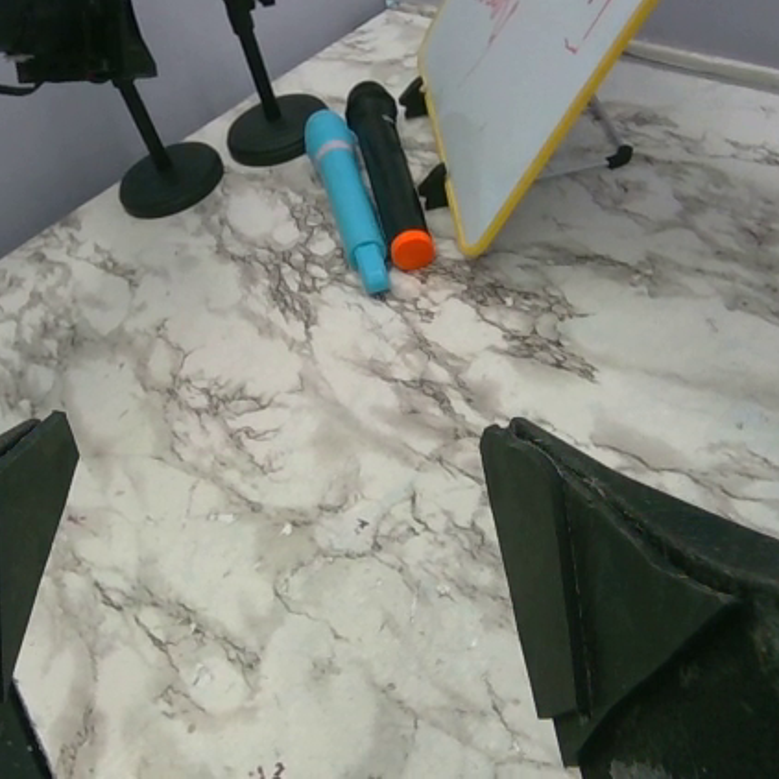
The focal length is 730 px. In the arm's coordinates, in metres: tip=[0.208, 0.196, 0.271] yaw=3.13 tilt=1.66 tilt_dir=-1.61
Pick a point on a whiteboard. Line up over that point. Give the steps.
Whiteboard: at (562, 41)
Going straight down, the gripper lands: below the picture
Offset right in the picture ≈ 0.144 m
Offset up in the picture ≈ 0.367 m
Picture right, in the arm's axes = (cos(yaw), sin(yaw)) = (cos(3.13), sin(3.13)) = (-1.000, 0.012)
Picture up, in the arm's axes = (-sin(yaw), cos(yaw)) = (-0.012, -1.000)
Move = offset right × picture right + offset up × picture up = 0.144 × (-1.000, 0.012) + 0.367 × (-0.012, -1.000) = (-0.148, -0.365) m
New position = tip + move = (0.208, 0.196) + (-0.148, -0.365) = (0.060, -0.169) m
Distance to move = √((-0.148)² + (-0.365)²) = 0.394 m
Lined up before the move (within 0.02 m)? 0.394 ≥ 0.02, so no
